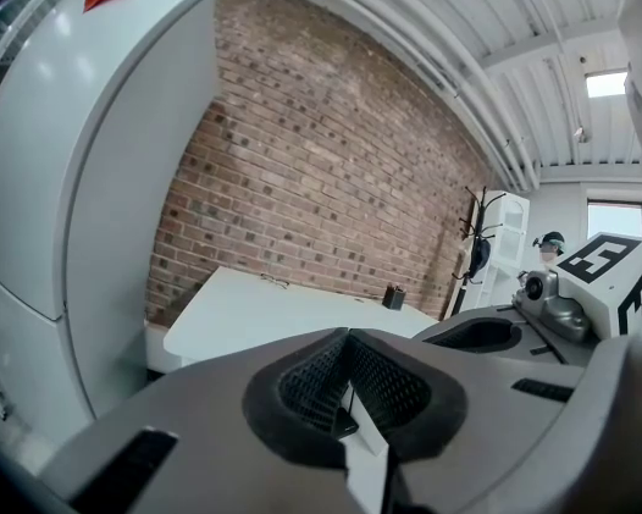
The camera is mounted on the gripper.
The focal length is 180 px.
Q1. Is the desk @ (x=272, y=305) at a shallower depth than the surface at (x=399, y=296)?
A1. Yes.

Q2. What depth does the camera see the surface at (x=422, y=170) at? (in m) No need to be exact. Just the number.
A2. 1.13

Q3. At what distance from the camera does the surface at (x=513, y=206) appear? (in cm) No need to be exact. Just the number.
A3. 114

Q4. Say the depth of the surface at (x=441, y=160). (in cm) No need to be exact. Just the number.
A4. 118

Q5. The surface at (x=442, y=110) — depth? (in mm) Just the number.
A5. 1110

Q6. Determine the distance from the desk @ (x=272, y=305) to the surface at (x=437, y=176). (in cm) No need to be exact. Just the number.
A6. 145

